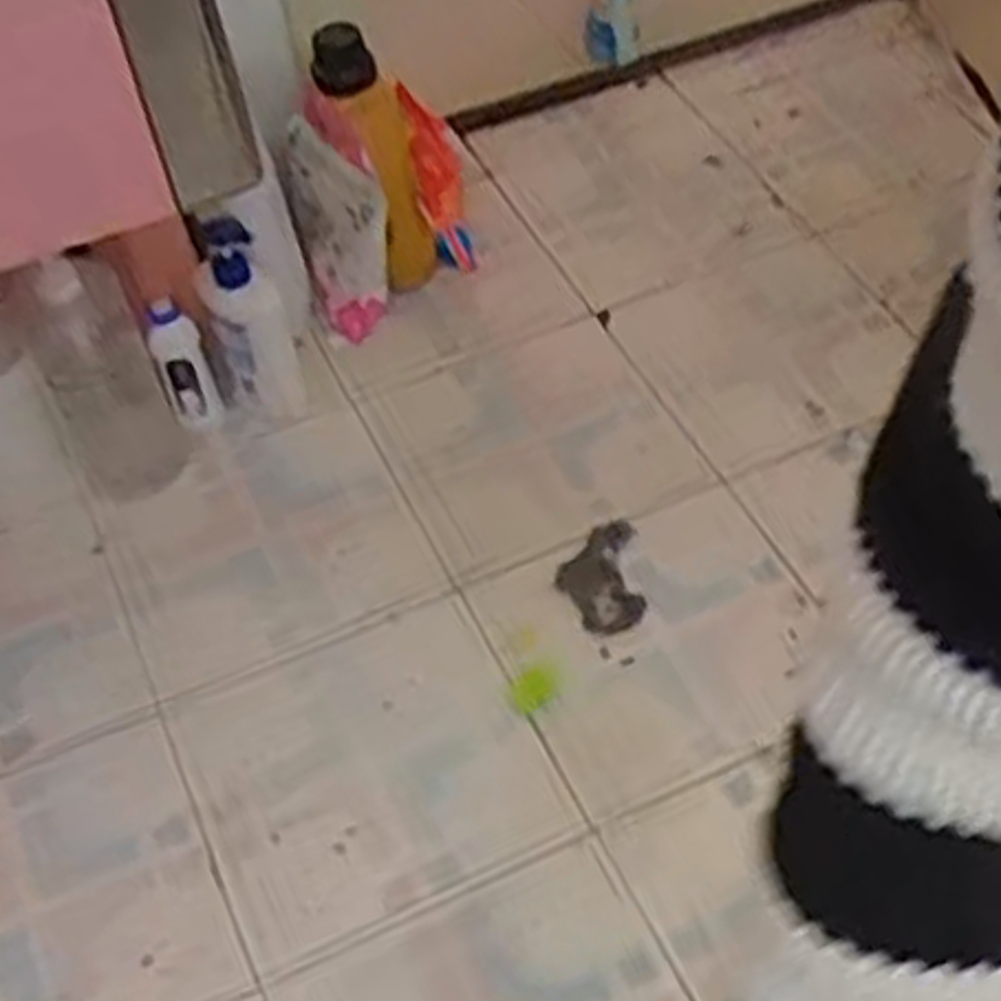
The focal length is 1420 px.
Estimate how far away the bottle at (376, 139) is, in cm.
129.9
